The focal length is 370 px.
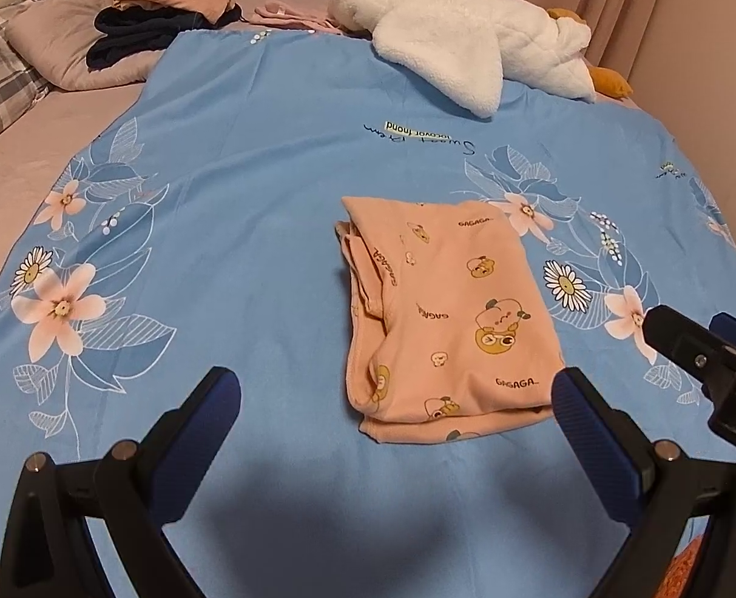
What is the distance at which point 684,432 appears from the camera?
0.26 metres

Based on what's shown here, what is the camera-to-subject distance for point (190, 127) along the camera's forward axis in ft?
1.49

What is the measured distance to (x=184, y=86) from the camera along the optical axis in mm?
484

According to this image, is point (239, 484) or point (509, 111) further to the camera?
point (509, 111)

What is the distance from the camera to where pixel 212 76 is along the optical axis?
19.34 inches

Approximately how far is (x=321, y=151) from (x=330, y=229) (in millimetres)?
141

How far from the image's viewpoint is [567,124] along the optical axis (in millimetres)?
570

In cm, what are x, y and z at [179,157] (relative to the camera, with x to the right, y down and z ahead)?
(-24.9, -17.5, 41.3)

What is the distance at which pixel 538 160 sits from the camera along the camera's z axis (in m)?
0.52

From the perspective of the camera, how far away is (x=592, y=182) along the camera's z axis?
504 millimetres

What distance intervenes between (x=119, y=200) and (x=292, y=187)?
214mm

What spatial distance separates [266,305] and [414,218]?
0.16 m

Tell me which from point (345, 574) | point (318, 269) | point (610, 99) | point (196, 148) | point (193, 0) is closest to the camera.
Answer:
point (345, 574)

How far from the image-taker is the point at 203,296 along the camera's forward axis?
0.30 meters

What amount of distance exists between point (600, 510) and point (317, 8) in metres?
1.06

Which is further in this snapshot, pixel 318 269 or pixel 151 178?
pixel 151 178

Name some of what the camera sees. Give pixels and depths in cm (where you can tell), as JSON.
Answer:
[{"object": "bed", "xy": [5, 207]}, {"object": "folded peach garment", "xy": [448, 317], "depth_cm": 29.6}, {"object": "white plush goose", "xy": [460, 31], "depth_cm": 50.3}, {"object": "pillow", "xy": [59, 38]}, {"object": "blue floral blanket", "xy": [254, 207], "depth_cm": 37.2}]

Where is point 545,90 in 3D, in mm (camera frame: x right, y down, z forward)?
(352, -416, 599)
